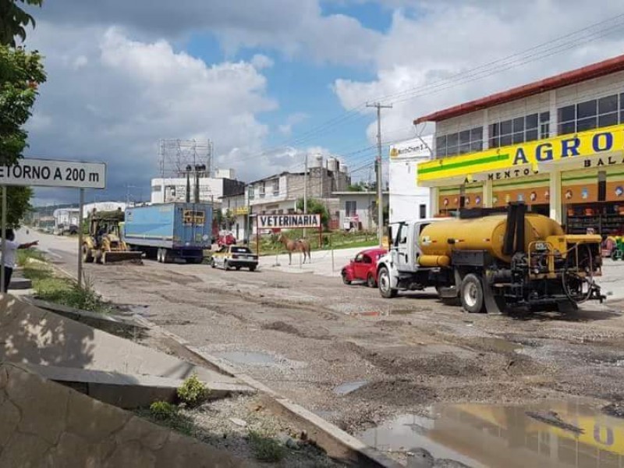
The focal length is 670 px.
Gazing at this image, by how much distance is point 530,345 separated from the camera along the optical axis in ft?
38.4

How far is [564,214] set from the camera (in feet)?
111

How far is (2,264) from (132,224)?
130 ft

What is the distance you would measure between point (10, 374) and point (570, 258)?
45.8 ft

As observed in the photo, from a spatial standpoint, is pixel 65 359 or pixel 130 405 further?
pixel 65 359

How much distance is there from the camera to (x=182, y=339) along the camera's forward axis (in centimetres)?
1145

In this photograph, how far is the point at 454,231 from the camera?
17.7 m

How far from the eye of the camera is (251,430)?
19.9 ft

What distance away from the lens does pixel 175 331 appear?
12.7 m

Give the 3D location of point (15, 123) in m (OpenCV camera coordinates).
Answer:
(-3.60, -1.34, 8.09)

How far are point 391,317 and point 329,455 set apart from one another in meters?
10.0

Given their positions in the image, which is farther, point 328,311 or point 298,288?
point 298,288

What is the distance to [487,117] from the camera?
40250mm

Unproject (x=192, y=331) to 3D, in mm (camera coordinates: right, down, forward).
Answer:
(-2287, 1870, 12727)

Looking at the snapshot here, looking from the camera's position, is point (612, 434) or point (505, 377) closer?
point (612, 434)

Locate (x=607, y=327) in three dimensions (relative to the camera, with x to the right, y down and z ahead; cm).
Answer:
(624, 199, 1408)

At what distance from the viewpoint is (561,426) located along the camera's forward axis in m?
6.79

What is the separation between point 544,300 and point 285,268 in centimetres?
2655

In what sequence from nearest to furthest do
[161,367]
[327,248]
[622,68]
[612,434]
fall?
[612,434] → [161,367] → [622,68] → [327,248]

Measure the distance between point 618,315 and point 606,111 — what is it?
18383 mm

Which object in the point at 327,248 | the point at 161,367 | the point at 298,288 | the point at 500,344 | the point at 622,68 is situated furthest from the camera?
the point at 327,248

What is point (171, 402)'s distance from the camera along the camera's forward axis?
22.5 ft

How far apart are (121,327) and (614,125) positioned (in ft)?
88.6
